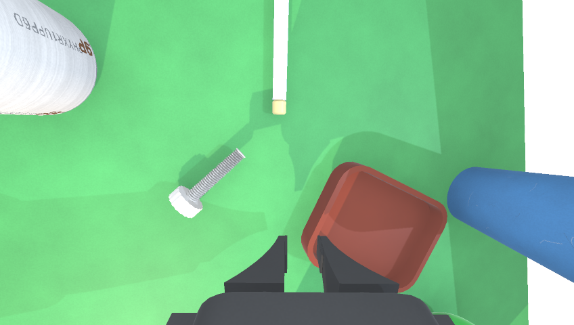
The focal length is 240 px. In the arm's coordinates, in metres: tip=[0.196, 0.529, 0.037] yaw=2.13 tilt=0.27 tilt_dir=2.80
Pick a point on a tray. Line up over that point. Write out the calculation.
Tray: at (376, 223)
Spot straight below the gripper: (290, 223)
Offset right in the image ≈ 0.066 m
Offset up in the image ≈ -0.004 m
Image right, in the arm's axes = (cos(yaw), sin(yaw)) = (cos(2.13), sin(2.13)) = (-0.531, 0.848)
Image up, in the arm's axes = (-sin(yaw), cos(yaw)) = (-0.848, -0.531)
Move = offset right · image right + offset up · image up = 0.066 · (-0.531, 0.848) + (-0.004) · (-0.848, -0.531) = (-0.032, 0.058) m
New position = tip + move = (0.196, 0.529) + (-0.032, 0.058) = (0.164, 0.587) m
Length of the move = √((-0.032)² + 0.058²) = 0.066 m
Lined up already (within 0.02 m)? 0.066 ≥ 0.02, so no
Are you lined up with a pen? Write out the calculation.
Pen: at (280, 56)
Spot straight below the gripper: (290, 223)
Offset right in the image ≈ -0.009 m
Offset up in the image ≈ 0.110 m
Image right, in the arm's axes = (cos(yaw), sin(yaw)) = (cos(2.13), sin(2.13)) = (-0.531, 0.848)
Image up, in the arm's axes = (-sin(yaw), cos(yaw)) = (-0.848, -0.531)
Move = offset right · image right + offset up · image up = -0.009 · (-0.531, 0.848) + 0.110 · (-0.848, -0.531) = (-0.089, -0.066) m
New position = tip + move = (0.196, 0.529) + (-0.089, -0.066) = (0.107, 0.463) m
Length of the move = √((-0.089)² + (-0.066)²) = 0.111 m
Lined up (within 0.02 m)? 0.111 ≥ 0.02, so no
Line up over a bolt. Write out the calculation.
Bolt: at (190, 198)
Spot straight below the gripper: (290, 223)
Offset right in the image ≈ -0.063 m
Offset up in the image ≈ 0.027 m
Image right, in the arm's axes = (cos(yaw), sin(yaw)) = (cos(2.13), sin(2.13)) = (-0.531, 0.848)
Image up, in the arm's axes = (-sin(yaw), cos(yaw)) = (-0.848, -0.531)
Move = offset right · image right + offset up · image up = -0.063 · (-0.531, 0.848) + 0.027 · (-0.848, -0.531) = (0.011, -0.068) m
New position = tip + move = (0.196, 0.529) + (0.011, -0.068) = (0.207, 0.461) m
Length of the move = √(0.011² + (-0.068)²) = 0.069 m
Lined up already (within 0.02 m)? 0.069 ≥ 0.02, so no
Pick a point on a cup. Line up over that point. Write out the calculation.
Cup: at (520, 212)
Spot straight below the gripper: (290, 223)
Offset right in the image ≈ 0.128 m
Offset up in the image ≈ 0.019 m
Image right, in the arm's axes = (cos(yaw), sin(yaw)) = (cos(2.13), sin(2.13)) = (-0.531, 0.848)
Image up, in the arm's axes = (-sin(yaw), cos(yaw)) = (-0.848, -0.531)
Move = offset right · image right + offset up · image up = 0.128 · (-0.531, 0.848) + 0.019 · (-0.848, -0.531) = (-0.084, 0.098) m
New position = tip + move = (0.196, 0.529) + (-0.084, 0.098) = (0.112, 0.627) m
Length of the move = √((-0.084)² + 0.098²) = 0.129 m
Lined up already (within 0.02 m)? 0.129 ≥ 0.02, so no
